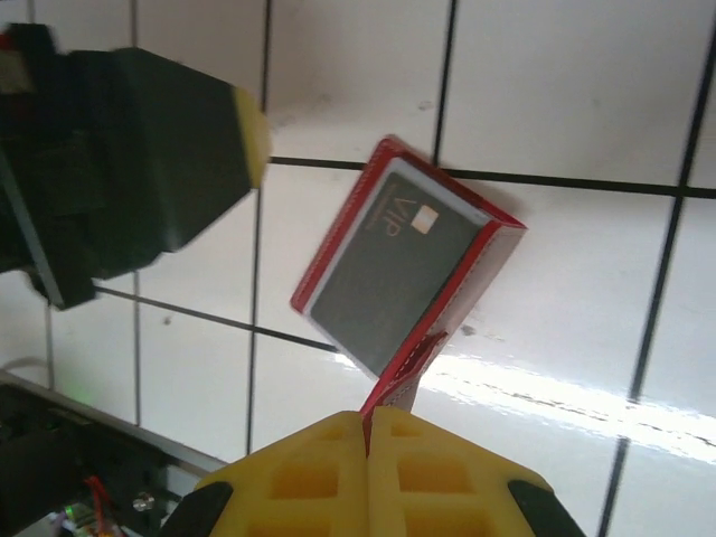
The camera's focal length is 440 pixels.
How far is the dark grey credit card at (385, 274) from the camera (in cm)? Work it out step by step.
True size ≈ 9.3 cm
Edges: (339, 345), (440, 192)
Size in the image = sqrt((440 - 339)^2 + (345 - 192)^2) = 183 px
Depth = focal length * true size / size in the image = 440 * 9.3 / 183 = 22.4 cm
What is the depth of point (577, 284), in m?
0.19
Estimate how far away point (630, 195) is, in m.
0.18
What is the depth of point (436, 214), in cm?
19.6
